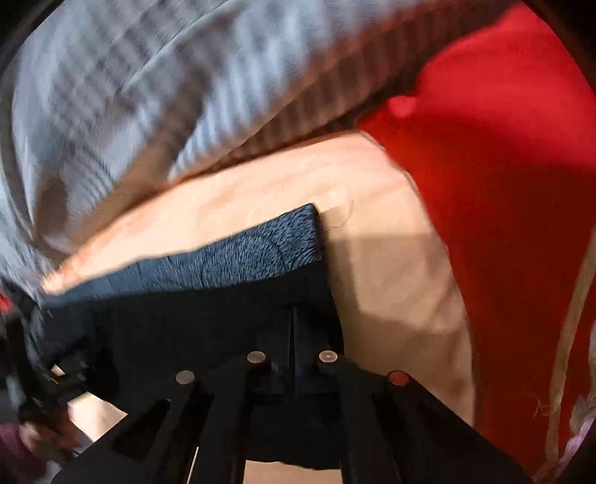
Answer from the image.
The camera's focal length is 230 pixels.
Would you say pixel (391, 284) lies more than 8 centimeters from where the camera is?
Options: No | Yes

Yes

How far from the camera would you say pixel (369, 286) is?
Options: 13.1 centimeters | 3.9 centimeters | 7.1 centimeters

13.1 centimeters

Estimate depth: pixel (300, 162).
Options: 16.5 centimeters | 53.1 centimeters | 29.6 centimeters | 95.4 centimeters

16.5 centimeters

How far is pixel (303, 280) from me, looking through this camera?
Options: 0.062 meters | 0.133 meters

0.133 meters

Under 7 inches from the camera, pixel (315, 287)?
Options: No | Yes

Yes

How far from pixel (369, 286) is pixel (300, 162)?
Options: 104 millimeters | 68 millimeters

104 millimeters

